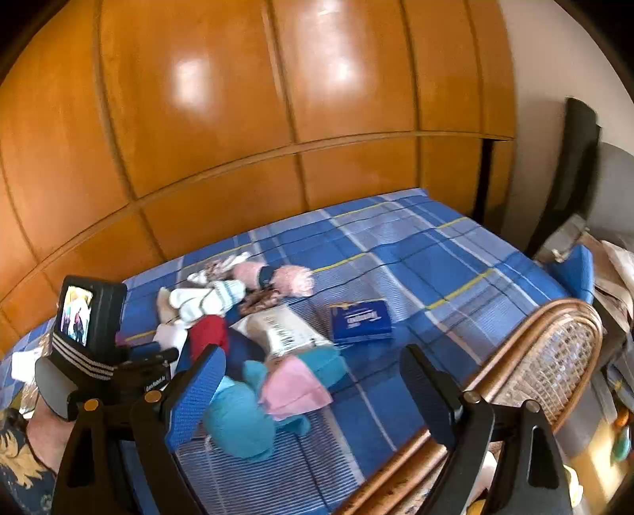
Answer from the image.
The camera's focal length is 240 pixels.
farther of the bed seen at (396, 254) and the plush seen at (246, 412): the bed
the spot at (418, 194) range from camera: 614 mm
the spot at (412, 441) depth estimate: 102 mm
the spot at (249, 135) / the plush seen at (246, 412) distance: 511 mm
